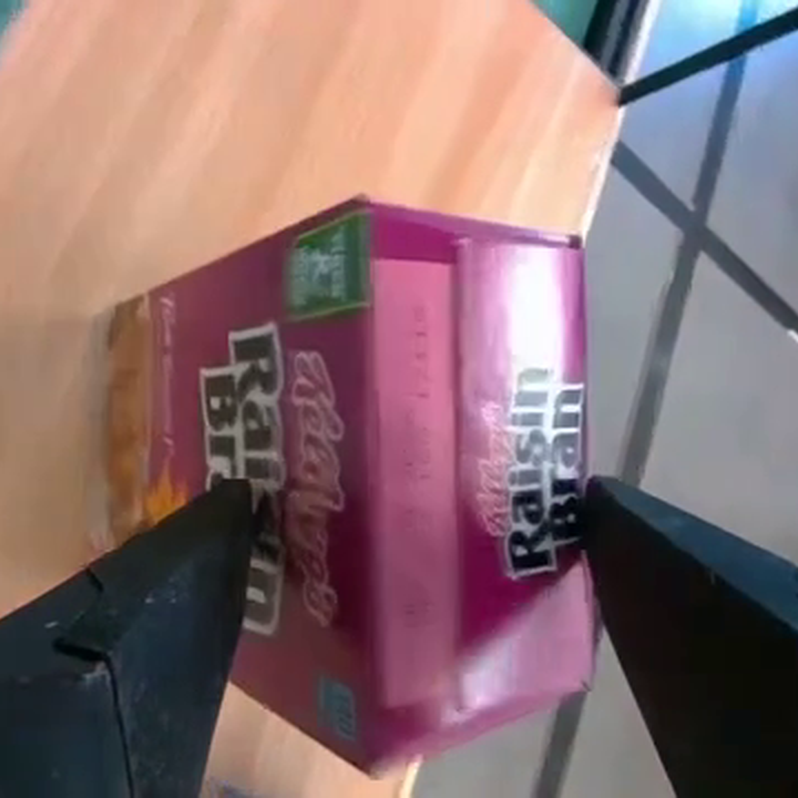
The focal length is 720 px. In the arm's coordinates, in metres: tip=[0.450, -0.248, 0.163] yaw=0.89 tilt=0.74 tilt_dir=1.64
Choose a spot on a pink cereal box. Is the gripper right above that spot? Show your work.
Pink cereal box: at (326, 488)
Going straight down, the gripper lands at: (443, 524)
Offset right in the picture: about -0.022 m
Offset up in the picture: about 0.005 m
Picture right, in the arm's axes = (cos(yaw), sin(yaw)) = (cos(0.89), sin(0.89)) = (0.629, 0.777)
Picture up, in the arm's axes = (-sin(yaw), cos(yaw)) = (-0.777, 0.629)
Move = offset right * picture right + offset up * picture up = -0.022 * (0.629, 0.777) + 0.005 * (-0.777, 0.629) = (-0.018, -0.014) m
New position = tip + move = (0.450, -0.248) + (-0.018, -0.014) = (0.432, -0.262) m
Distance to move = sqrt((-0.018)^2 + (-0.014)^2) = 0.023 m
Lined up (within 0.02 m)? 0.023 >= 0.02, so no
